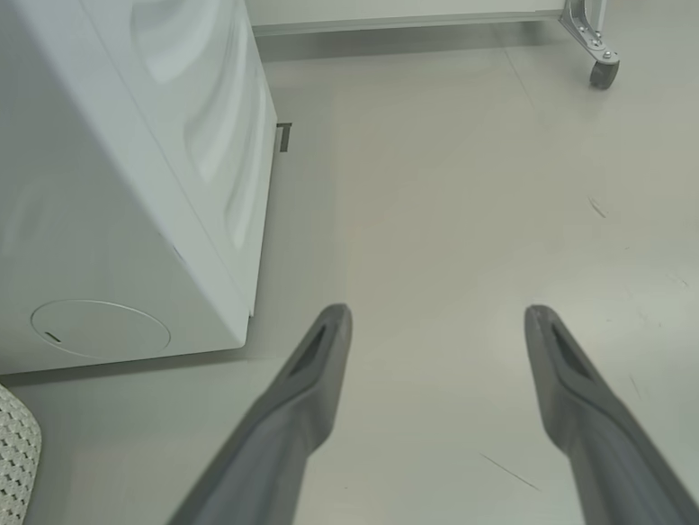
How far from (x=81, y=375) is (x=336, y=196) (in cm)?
40.2

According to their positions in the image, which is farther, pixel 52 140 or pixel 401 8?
pixel 401 8

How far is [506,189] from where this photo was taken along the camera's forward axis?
2.179 ft

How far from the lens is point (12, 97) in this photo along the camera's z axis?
0.908 ft

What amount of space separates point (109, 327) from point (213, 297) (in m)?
0.104

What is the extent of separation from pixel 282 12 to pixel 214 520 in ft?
3.430

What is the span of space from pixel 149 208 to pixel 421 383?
0.300m

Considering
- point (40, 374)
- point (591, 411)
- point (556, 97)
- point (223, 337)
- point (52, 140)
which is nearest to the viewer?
point (591, 411)

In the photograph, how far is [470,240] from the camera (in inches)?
23.66

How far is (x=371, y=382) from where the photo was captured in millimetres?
474

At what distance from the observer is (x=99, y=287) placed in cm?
40.1

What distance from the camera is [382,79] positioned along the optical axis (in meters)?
0.947

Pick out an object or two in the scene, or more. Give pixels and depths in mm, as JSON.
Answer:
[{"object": "machine", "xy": [70, 180], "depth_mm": 319}, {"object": "caster", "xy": [604, 71], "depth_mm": 813}]

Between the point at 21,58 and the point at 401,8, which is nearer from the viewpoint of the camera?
the point at 21,58

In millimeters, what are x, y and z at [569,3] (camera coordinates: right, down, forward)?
(453, -541, 901)

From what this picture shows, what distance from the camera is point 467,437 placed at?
16.30 inches

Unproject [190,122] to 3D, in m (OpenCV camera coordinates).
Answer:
(-0.142, -0.125, 0.436)

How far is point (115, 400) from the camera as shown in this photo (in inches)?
19.69
